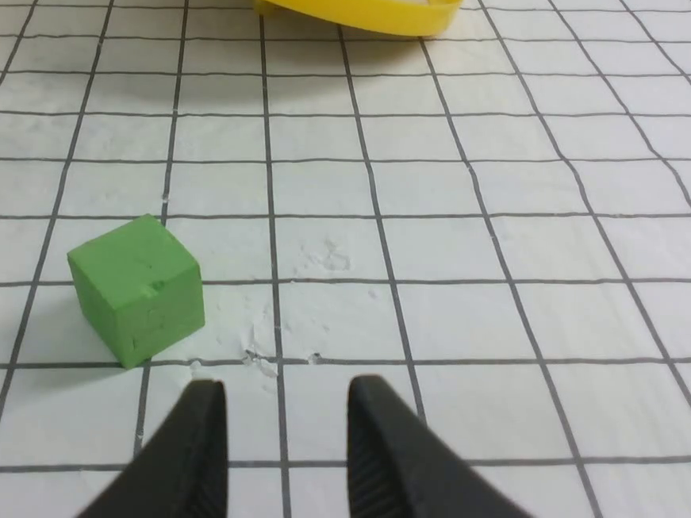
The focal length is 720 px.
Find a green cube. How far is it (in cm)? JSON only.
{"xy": [138, 287], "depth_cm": 24.4}
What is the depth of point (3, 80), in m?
0.41
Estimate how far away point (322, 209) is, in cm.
33.1
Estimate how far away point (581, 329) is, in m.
0.28
